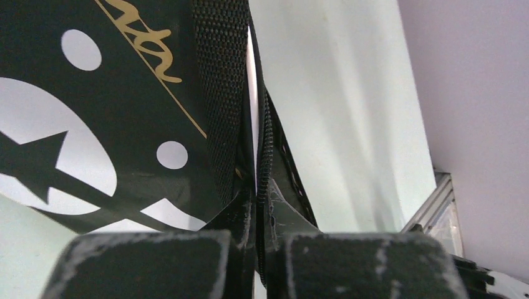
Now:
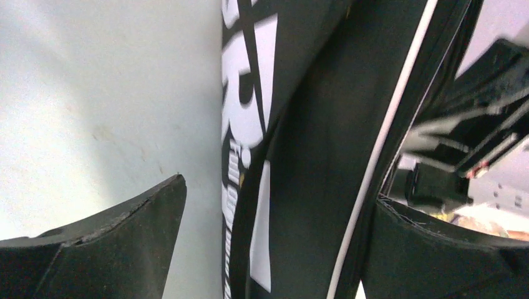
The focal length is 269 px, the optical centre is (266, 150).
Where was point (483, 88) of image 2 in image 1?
moved
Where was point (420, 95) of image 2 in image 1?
moved
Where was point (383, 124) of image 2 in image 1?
moved
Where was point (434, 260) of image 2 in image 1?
on the gripper
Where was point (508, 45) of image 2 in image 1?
moved
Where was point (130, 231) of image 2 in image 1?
on the gripper
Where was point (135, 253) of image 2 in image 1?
on the gripper
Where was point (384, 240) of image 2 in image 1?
on the gripper
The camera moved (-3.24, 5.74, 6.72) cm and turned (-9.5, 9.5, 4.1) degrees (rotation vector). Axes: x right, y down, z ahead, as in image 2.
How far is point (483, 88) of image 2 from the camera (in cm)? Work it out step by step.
In image 1: it moved, so can't triangulate
Depth ≈ 20.6 cm
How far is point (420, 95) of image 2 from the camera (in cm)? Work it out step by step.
In image 1: it moved, so can't triangulate
Depth ≈ 8.5 cm
